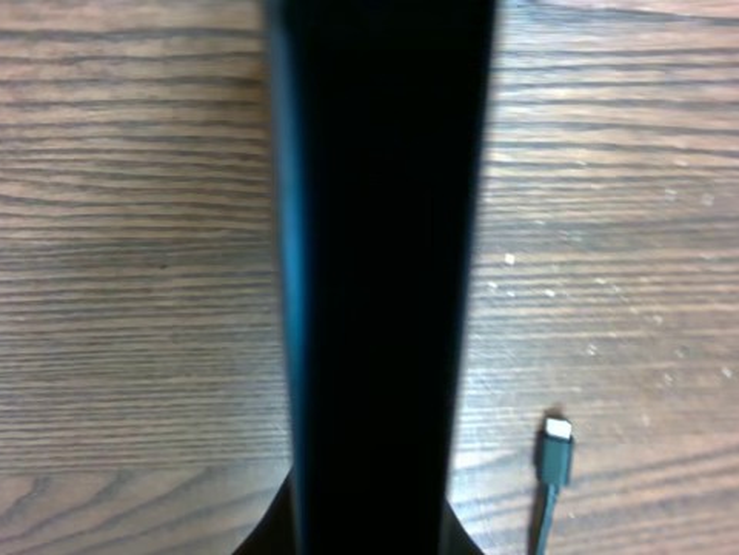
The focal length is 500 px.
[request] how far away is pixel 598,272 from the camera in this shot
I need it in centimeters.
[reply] ~16.6 cm
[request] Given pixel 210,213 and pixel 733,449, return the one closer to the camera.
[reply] Pixel 210,213
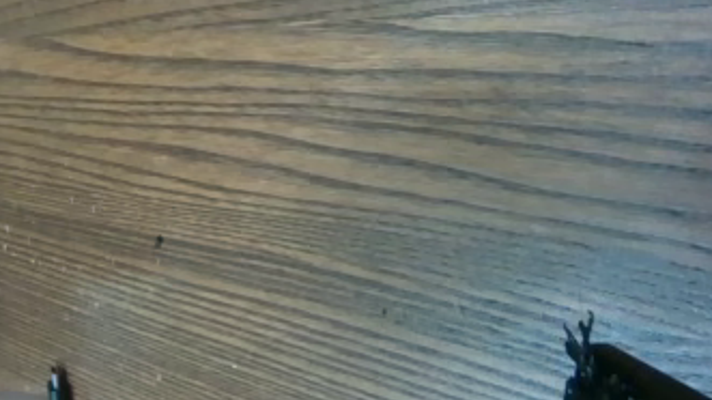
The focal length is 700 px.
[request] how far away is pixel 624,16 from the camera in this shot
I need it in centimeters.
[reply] ~15.4 cm
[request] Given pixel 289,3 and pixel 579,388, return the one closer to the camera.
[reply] Pixel 579,388
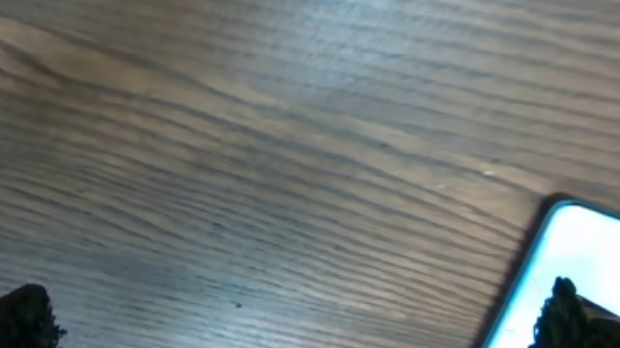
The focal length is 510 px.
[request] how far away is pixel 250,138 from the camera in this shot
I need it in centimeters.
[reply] ~18.0 cm
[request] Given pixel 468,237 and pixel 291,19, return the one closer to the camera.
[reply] Pixel 291,19
